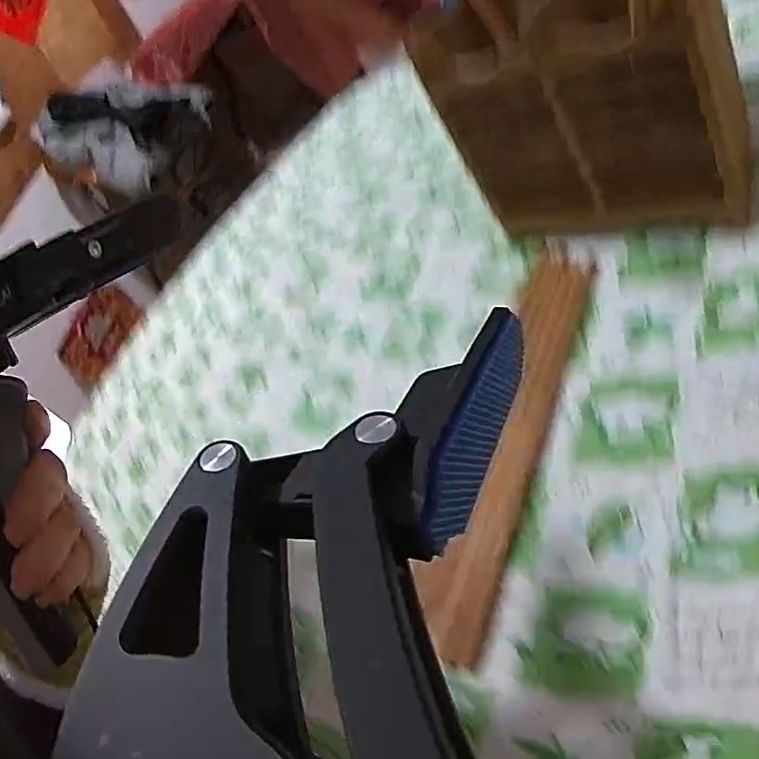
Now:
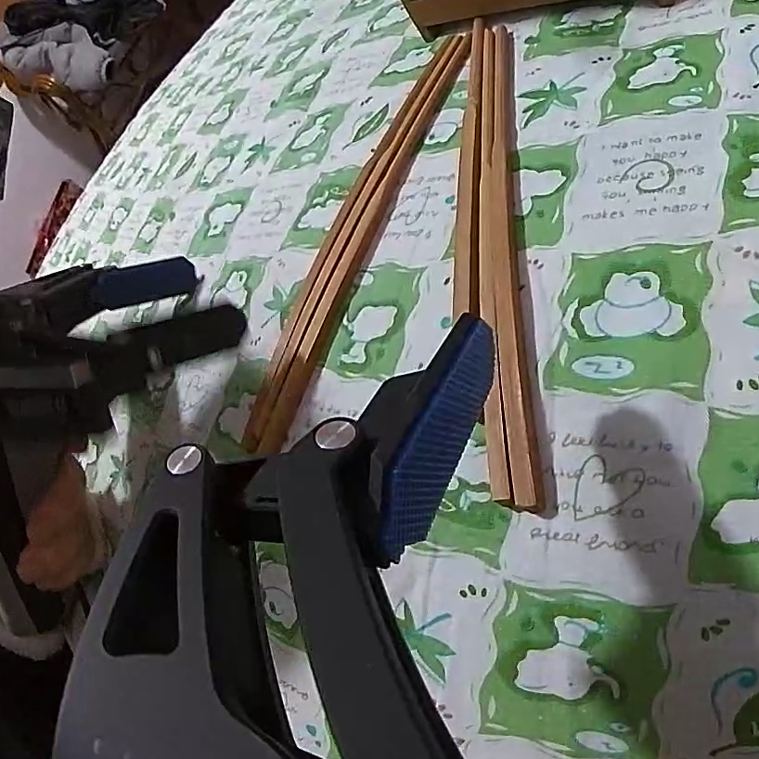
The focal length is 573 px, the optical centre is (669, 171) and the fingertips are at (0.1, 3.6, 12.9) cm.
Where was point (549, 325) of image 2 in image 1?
[670, 528]
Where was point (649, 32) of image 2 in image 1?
[730, 268]
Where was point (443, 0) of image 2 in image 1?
[534, 219]
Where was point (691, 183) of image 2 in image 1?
out of view
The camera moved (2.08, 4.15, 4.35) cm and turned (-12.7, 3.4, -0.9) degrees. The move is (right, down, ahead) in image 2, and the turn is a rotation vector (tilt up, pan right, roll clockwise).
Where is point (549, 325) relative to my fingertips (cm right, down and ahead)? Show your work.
Same point in image 1: (670, 528)
Lens distortion: significant, but it mostly cancels in the depth
Corrected for the turn = (670, 528) rotated by (12.7, -3.4, 0.9) degrees = (633, 371)
Shift in x = 633 - 549 = 84 px
Pixels from centre = 633 - 669 = -36 px
Depth = (focal length × move right - pixels from centre × move ahead) / shift = (573 × 2.08 - (-36) × 4.35) / 84 = (1191.84 - (-156.6)) / 84 = 1348.44 / 84 = 16.1 cm
Right of the camera ≈ -3.5 cm
Down from the camera ≈ 4.5 cm
Offset = (right, down, depth) - fingertips = (-3.5, 4.5, 16.1) - (0.1, 3.6, 12.9) = (-3.6, 0.9, 3.2) cm
Would the fingertips close on that exact spot? no
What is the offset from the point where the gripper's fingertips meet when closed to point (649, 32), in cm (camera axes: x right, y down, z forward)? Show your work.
Same point in image 1: (730, 268)
Lens distortion: small
Corrected for the turn = (730, 268) rotated by (12.7, -3.4, 0.9) degrees = (695, 141)
Shift in y = 141 - 32 = 109 px
Pixels from centre = 141 - 171 = -30 px
Depth = (focal length × move down - pixels from centre × move ahead) / shift = (573 × 4.15 - (-30) × 4.35) / 109 = (2377.95 - (-130.5)) / 109 = 2508.45 / 109 = 23.0 cm
Right of the camera = (x - centre x) × depth / focal length = (649 - 669) × 23.0 / 573 = -0.8 cm
Down from the camera = (y - centre y) × depth / focal length = (32 - 171) × 23.0 / 573 = -5.6 cm
Offset = (right, down, depth) - fingertips = (-0.8, -5.6, 23.0) - (0.1, 3.6, 12.9) = (-0.9, -9.2, 10.1) cm
Would the fingertips close on that exact spot? no
